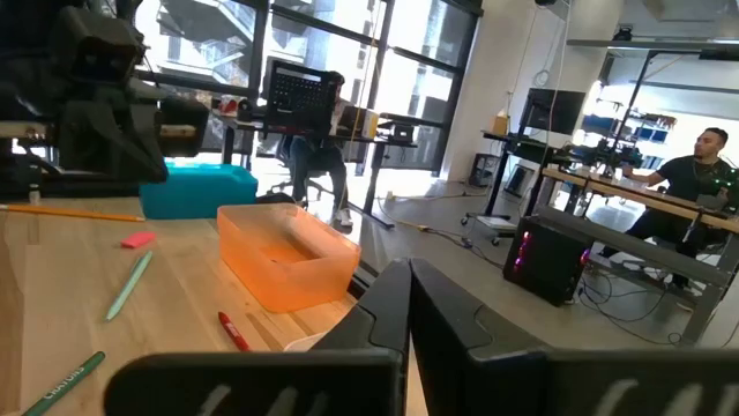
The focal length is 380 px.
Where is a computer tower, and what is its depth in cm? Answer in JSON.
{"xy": [550, 249], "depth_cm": 260.8}
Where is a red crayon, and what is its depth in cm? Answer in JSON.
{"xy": [237, 339], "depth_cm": 36.6}
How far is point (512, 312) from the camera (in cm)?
235.9
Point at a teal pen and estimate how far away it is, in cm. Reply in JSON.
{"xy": [142, 264], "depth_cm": 45.7}
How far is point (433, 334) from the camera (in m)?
0.076
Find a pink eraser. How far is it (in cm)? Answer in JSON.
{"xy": [142, 237], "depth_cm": 52.8}
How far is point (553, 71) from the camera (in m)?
4.878
